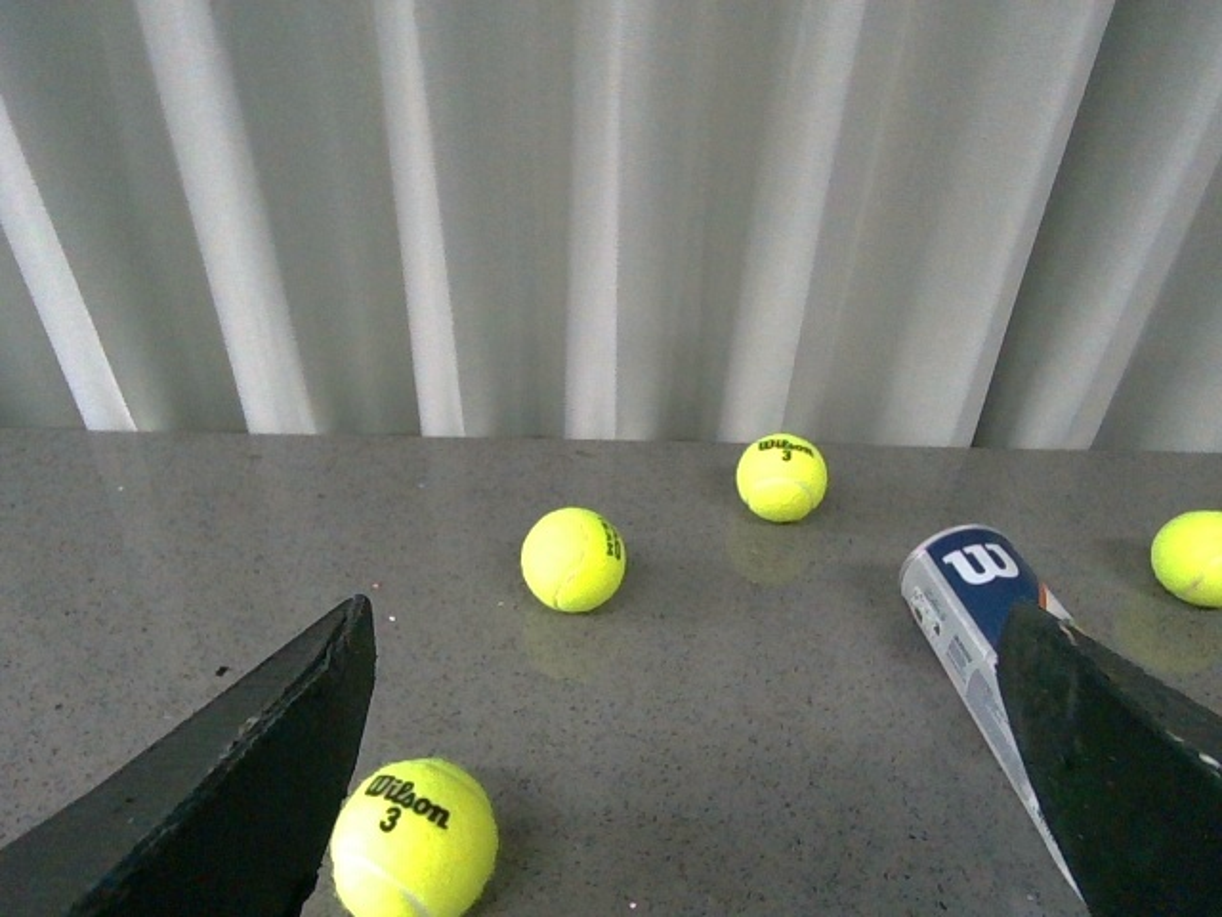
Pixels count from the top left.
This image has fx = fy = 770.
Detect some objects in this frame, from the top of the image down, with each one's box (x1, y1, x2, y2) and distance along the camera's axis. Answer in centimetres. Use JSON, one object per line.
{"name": "yellow tennis ball", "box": [735, 434, 829, 523], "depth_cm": 57.1}
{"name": "yellow tennis ball", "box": [521, 506, 626, 613], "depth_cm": 47.1}
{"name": "yellow tennis ball", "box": [1151, 510, 1222, 609], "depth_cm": 52.7}
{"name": "tennis ball can", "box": [899, 523, 1077, 892], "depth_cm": 42.0}
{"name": "yellow tennis ball", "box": [330, 758, 498, 917], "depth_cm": 29.8}

